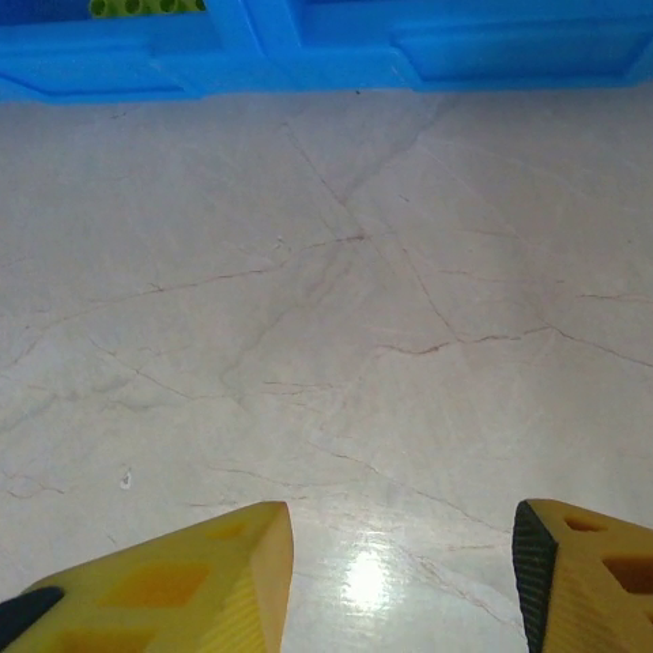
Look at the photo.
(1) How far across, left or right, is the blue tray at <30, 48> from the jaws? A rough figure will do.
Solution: Left 126 millimetres
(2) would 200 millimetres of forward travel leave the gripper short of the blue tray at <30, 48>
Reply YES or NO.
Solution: NO
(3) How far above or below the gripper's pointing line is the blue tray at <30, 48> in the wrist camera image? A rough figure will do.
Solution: Up 78 millimetres
